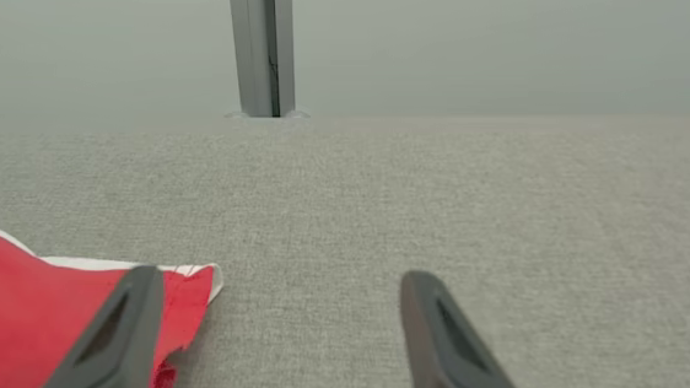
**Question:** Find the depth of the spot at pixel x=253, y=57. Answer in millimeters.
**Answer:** ~678 mm

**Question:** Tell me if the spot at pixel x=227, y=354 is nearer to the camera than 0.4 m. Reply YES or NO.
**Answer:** YES

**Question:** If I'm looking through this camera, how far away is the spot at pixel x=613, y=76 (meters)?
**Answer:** ~0.674 m

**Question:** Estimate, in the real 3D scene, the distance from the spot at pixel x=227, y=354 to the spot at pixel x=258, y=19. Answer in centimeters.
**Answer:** ~52.4 cm

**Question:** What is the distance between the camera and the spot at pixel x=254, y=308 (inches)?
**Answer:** ~8.6 in

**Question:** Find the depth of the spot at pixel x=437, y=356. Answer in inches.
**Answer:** ~3.3 in

